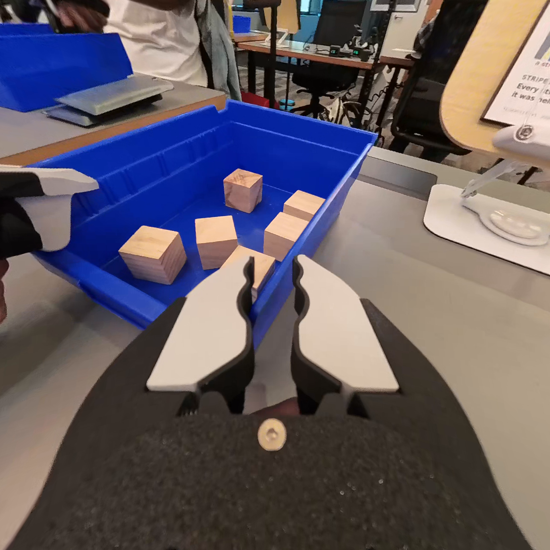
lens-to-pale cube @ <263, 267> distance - 204mm
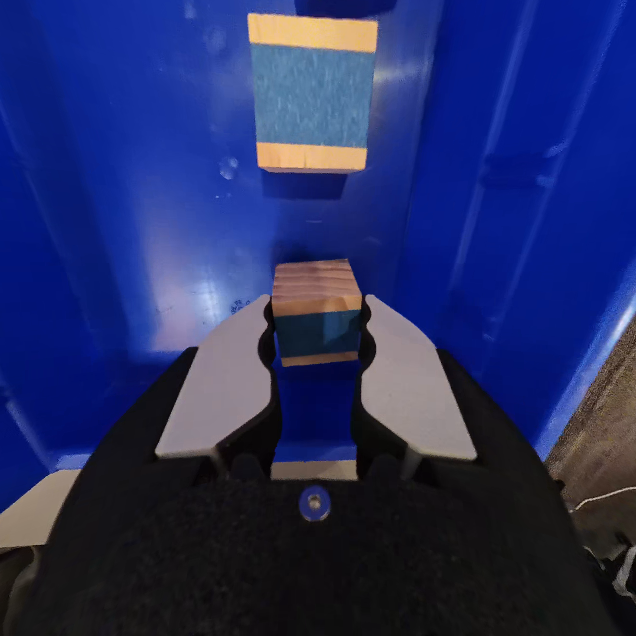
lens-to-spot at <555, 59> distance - 67mm
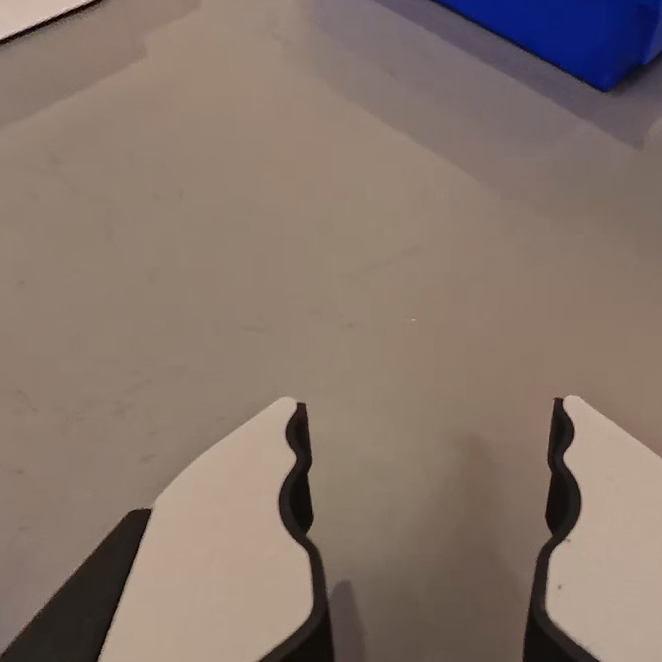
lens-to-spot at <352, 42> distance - 385mm
